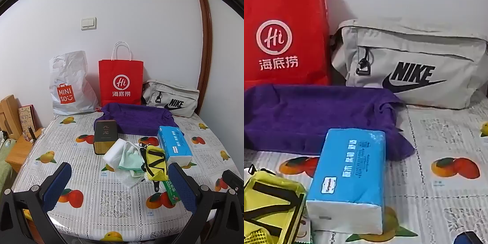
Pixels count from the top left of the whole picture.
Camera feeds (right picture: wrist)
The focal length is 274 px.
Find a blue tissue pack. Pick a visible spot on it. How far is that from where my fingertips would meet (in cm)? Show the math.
Where the fingertips would meet: pixel (339, 228), depth ≈ 12.9 cm
Blue tissue pack: pixel (349, 176), depth ≈ 33.4 cm
Ahead = object depth - fingertip depth = 33.4 - 12.9 = 20.5 cm
Right of the fingertips ≈ 1.4 cm
Down from the fingertips ≈ -0.9 cm
Straight-line distance = sqrt(ahead^2 + right^2 + down^2) = sqrt(20.5^2 + 1.4^2 + (-0.9)^2) = 20.6 cm
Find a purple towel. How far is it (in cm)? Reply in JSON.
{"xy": [318, 118], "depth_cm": 56.8}
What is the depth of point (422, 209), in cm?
35.8
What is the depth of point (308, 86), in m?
0.630
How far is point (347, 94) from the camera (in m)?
0.612
